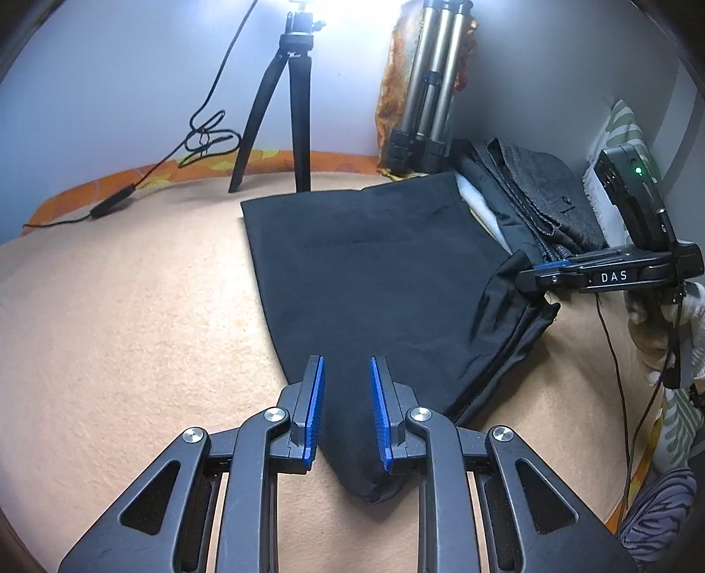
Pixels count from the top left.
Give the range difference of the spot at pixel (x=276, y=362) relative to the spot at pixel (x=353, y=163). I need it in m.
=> -0.200 meters
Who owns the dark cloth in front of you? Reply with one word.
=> Unknown
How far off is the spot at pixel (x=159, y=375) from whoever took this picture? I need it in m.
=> 0.131 meters
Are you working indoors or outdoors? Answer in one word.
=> Indoors
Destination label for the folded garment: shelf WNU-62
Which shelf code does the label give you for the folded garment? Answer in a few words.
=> Shelf WNU-62
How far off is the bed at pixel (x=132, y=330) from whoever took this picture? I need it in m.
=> 0.143 meters
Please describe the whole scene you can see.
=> A dark piece of fabric lies on a beige, soft-looking surface, with my two gripper jaws with blue pads in front of it. Another gripper device marked DAS is at the fabric's right edge, near a pile of folded dark cloth. Behind them are a small black tripod, a folded tripod with silvery legs and a black cable against a pale wall.
